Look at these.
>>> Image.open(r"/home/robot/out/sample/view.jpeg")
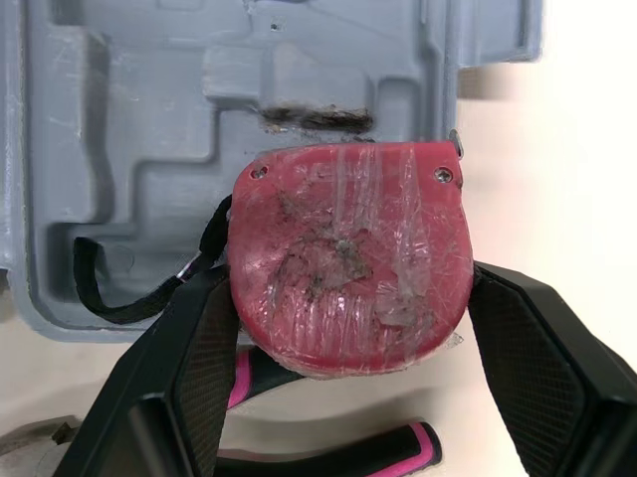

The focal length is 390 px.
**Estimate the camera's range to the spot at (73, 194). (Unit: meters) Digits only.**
0.107

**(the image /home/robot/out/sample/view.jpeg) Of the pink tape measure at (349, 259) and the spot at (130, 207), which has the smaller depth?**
pink tape measure at (349, 259)

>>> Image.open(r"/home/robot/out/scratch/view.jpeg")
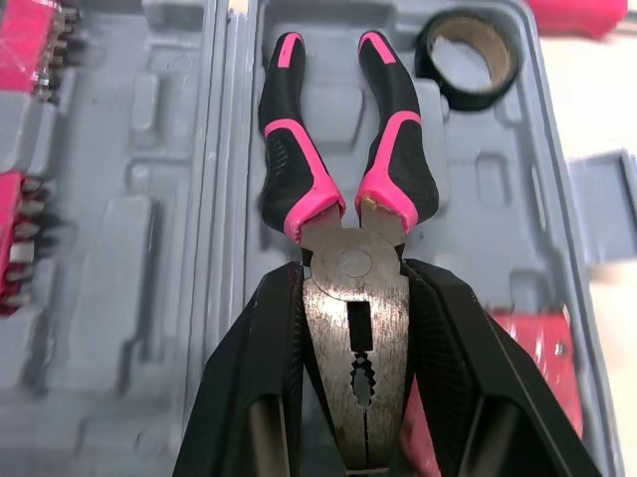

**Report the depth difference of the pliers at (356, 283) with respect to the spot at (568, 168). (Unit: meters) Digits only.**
-0.070

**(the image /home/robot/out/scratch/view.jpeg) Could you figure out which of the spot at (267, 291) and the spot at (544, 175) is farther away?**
spot at (544, 175)

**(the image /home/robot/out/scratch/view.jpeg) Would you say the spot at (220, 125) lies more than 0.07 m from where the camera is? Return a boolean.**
True

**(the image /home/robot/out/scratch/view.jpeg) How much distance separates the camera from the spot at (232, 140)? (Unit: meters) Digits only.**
0.144

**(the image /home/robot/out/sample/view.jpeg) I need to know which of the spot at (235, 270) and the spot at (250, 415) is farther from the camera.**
spot at (250, 415)

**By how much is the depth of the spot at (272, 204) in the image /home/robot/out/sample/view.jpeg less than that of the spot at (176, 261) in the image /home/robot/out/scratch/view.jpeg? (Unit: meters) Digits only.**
0.042

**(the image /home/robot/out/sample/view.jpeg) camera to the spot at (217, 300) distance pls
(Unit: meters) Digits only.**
0.083

